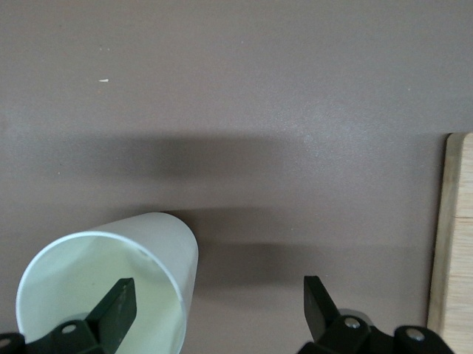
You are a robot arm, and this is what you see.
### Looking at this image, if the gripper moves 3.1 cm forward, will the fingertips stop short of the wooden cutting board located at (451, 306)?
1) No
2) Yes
1

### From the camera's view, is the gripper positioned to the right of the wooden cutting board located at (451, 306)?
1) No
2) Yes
1

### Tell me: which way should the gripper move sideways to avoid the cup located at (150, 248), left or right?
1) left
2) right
2

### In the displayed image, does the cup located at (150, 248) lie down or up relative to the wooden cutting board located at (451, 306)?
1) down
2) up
2

